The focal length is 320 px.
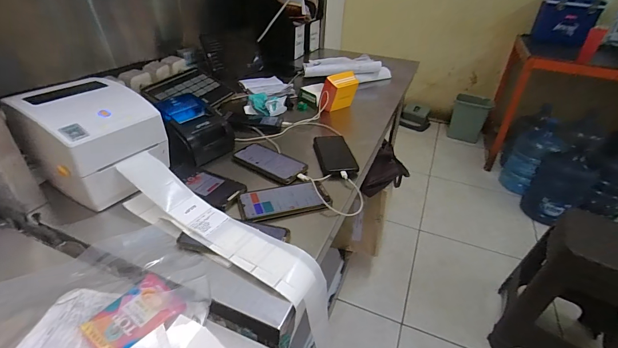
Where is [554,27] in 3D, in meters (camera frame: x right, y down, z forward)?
(1.716, -1.021, 2.238)

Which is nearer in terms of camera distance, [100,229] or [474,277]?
[100,229]

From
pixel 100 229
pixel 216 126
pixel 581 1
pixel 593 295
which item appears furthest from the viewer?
pixel 581 1

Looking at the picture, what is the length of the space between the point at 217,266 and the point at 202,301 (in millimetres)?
57

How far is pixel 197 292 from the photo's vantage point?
447mm

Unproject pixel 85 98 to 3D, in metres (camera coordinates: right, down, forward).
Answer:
(-0.409, -0.139, 0.586)

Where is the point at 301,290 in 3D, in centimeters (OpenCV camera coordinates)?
(-1.1, 17.0, 46.8)

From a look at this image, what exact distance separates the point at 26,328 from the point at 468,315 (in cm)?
143.4

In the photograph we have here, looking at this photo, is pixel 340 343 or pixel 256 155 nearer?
pixel 256 155

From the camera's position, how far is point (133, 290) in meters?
0.454

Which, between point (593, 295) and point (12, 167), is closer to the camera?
point (12, 167)

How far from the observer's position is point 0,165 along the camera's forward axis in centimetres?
51.0

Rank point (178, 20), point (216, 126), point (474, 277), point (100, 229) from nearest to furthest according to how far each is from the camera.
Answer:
point (100, 229), point (216, 126), point (474, 277), point (178, 20)

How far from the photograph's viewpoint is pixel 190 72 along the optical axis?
3.478ft

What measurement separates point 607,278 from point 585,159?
0.849 m

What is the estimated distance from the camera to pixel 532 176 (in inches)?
77.01

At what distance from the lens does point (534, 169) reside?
6.352ft

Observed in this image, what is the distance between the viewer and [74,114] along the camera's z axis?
0.541 m

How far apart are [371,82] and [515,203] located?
4.000ft

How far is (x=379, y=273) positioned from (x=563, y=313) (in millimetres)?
735

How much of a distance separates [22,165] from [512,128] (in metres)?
2.461

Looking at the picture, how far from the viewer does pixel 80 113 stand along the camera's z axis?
0.546m

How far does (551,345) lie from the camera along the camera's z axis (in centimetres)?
108.8
